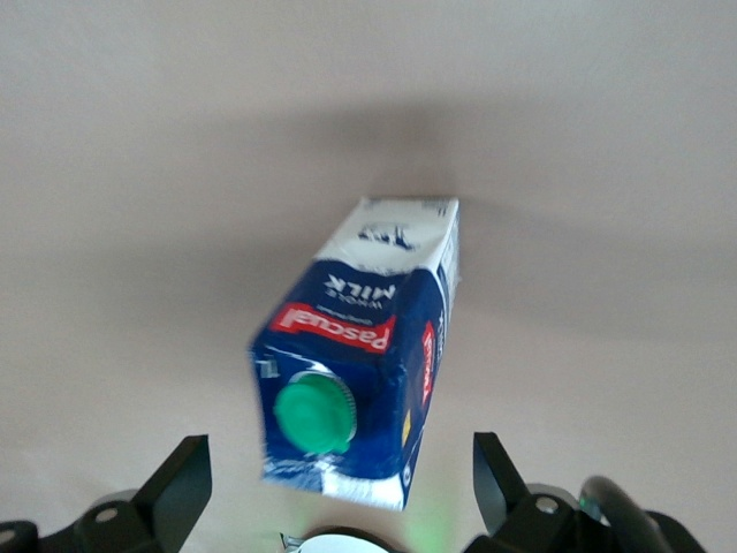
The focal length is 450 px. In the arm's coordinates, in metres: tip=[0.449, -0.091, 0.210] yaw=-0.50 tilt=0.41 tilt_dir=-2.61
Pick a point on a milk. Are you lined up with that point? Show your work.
Milk: at (363, 376)
Where the gripper would land: (345, 429)
Error right in the image ≈ 0.005 m
Error up in the image ≈ 0.019 m
Image right, in the arm's axes = (cos(yaw), sin(yaw)) = (cos(-0.50), sin(-0.50)) = (0.878, -0.479)
Image up, in the arm's axes = (-sin(yaw), cos(yaw)) = (0.479, 0.878)
Move = error right × image right + error up × image up = 0.005 × (0.878, -0.479) + 0.019 × (0.479, 0.878) = (0.013, 0.014) m
Goal = tip + move = (0.449, -0.091) + (0.013, 0.014) = (0.462, -0.077) m
Distance to move = √(0.013² + 0.014²) = 0.019 m
Lined up (within 0.02 m)? 0.019 < 0.02, so yes
